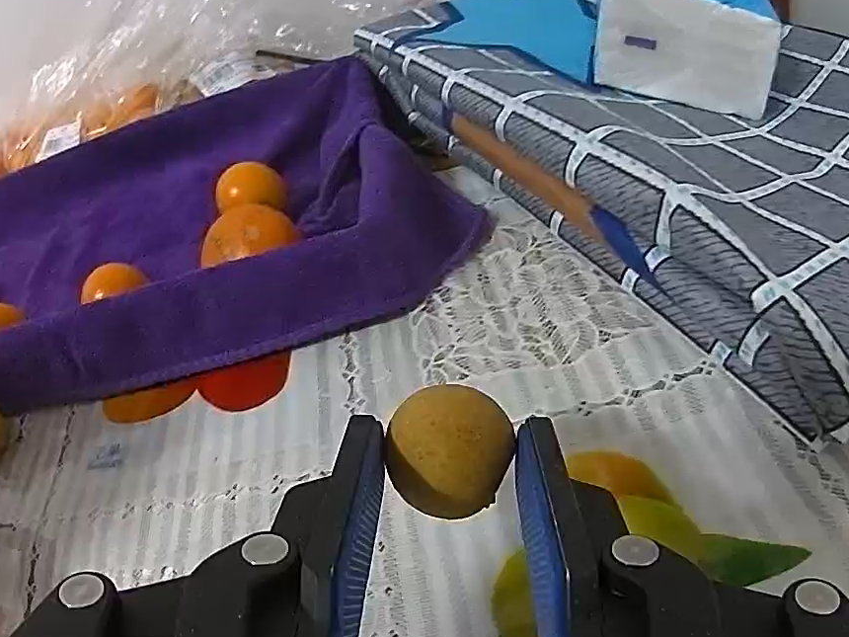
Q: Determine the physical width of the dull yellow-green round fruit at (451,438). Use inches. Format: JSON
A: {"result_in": 1.0}
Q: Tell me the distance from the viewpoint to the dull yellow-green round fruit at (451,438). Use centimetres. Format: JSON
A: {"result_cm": 11.3}
